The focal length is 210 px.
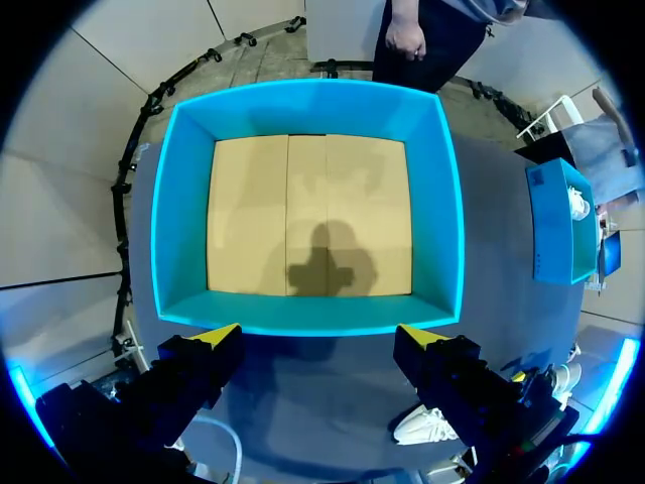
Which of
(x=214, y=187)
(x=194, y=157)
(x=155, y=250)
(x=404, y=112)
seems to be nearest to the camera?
(x=155, y=250)

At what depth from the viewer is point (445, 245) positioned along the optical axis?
23.6 cm

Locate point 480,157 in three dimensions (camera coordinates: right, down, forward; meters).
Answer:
(0.358, -0.200, 0.346)

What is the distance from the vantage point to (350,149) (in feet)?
1.111

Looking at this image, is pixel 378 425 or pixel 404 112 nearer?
pixel 404 112

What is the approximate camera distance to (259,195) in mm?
339

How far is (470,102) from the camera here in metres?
1.146

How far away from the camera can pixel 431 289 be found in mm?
271

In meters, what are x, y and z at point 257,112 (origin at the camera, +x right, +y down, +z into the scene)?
(-0.094, -0.202, 0.264)

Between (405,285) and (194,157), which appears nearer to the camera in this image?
(194,157)

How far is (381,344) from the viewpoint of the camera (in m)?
0.344

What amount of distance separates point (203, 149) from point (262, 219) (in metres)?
0.168

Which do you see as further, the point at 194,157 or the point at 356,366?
the point at 356,366

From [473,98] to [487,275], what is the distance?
1.866 m

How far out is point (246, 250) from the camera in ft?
1.116

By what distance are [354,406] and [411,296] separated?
26.0cm

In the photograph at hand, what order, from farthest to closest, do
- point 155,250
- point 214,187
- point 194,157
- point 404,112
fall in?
point 214,187 → point 194,157 → point 404,112 → point 155,250

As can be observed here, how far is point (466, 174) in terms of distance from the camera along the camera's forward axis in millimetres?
346

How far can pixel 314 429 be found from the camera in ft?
1.126

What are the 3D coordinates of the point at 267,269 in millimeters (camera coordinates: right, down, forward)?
(-86, 37, 340)

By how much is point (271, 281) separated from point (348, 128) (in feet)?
0.940

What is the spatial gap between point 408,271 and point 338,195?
0.579ft

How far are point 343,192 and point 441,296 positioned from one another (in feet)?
0.724
